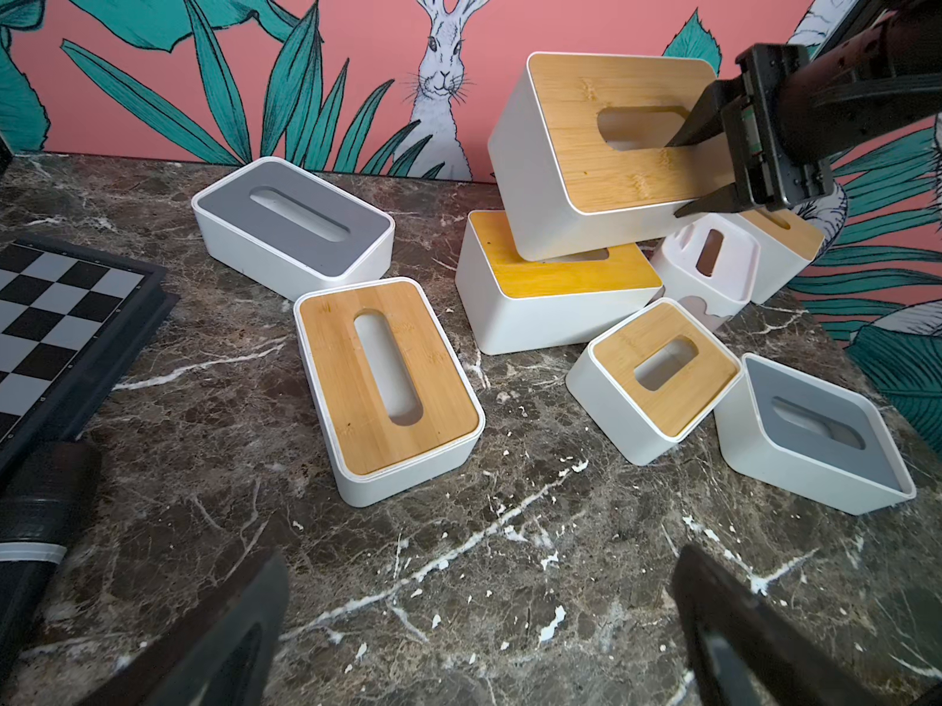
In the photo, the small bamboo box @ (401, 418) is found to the left of the gripper.
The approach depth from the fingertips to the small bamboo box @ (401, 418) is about 206 mm.
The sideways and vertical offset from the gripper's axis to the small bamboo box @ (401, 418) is 62 mm to the left and 113 mm down.
